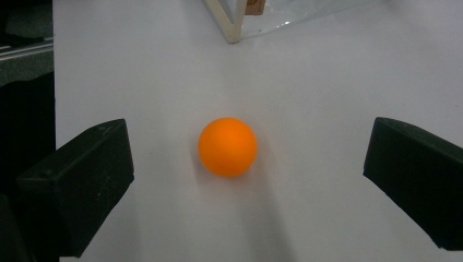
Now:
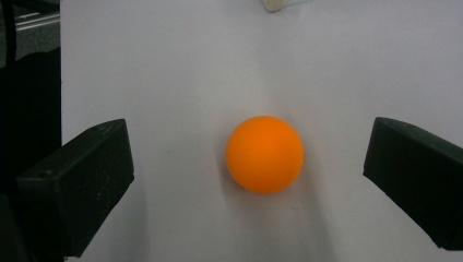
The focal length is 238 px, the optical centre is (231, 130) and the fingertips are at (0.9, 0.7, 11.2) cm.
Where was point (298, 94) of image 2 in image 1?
[255, 103]
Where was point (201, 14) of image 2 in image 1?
[175, 44]
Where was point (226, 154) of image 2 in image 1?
[199, 150]
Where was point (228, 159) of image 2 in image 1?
[201, 154]
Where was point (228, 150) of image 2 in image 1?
[200, 146]
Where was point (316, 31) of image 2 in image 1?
[267, 57]
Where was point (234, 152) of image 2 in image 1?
[204, 145]
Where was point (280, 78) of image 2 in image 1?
[240, 91]
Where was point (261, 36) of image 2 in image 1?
[224, 61]
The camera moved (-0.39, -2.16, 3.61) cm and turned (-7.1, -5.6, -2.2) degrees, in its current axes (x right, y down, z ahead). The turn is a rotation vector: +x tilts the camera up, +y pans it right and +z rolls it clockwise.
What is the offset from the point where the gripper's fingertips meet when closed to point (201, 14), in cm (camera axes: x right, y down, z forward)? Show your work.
Same point in image 1: (175, 44)
Lens distortion: small
Corrected for the turn = (175, 44) rotated by (7.1, 5.6, 2.2) degrees = (201, 9)
Parallax in y = 9 - 14 = -5 px, too small to triangulate
Depth by eye: about 18.5 cm
Right of the camera = (x - centre x) * depth / focal length = (201 - 231) * 18.5 / 238 = -2.3 cm
Down from the camera = (y - centre y) * depth / focal length = (14 - 130) * 18.5 / 238 = -9.0 cm
Offset = (right, down, depth) - fingertips = (-2.3, -9.0, 18.5) - (0.9, 0.7, 11.2) = (-3.2, -9.7, 7.3) cm
Between the fingers? no
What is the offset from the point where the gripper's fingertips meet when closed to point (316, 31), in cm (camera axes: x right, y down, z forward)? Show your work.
Same point in image 1: (267, 57)
Lens distortion: small
Corrected for the turn = (267, 57) rotated by (7.1, 5.6, 2.2) degrees = (297, 23)
Parallax in x = 297 - 316 = -19 px
Pixels from centre = 297 - 231 = 66 px
Depth = (focal length * move right - pixels from centre * move ahead) / parallax = (238 * (-0.39) - 66 * 3.61) / (-19) = (-92.82 - 238.26) / (-19) = -331.08 / (-19) = 17.4 cm
Right of the camera = (x - centre x) * depth / focal length = (316 - 231) * 17.4 / 238 = 6.2 cm
Down from the camera = (y - centre y) * depth / focal length = (31 - 130) * 17.4 / 238 = -7.2 cm
Offset = (right, down, depth) - fingertips = (6.2, -7.2, 17.4) - (0.9, 0.7, 11.2) = (5.3, -7.9, 6.2) cm
Between the fingers? no
